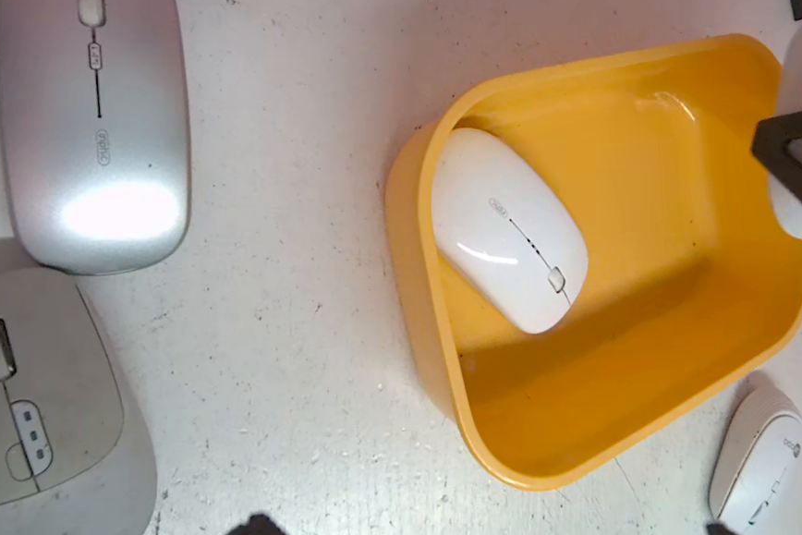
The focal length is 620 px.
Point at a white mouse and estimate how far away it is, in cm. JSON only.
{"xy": [505, 230], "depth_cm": 28.9}
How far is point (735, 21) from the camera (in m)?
0.419
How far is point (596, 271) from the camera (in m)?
0.358
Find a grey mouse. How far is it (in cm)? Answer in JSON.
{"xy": [92, 88], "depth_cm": 21.2}
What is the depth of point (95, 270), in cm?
22.3
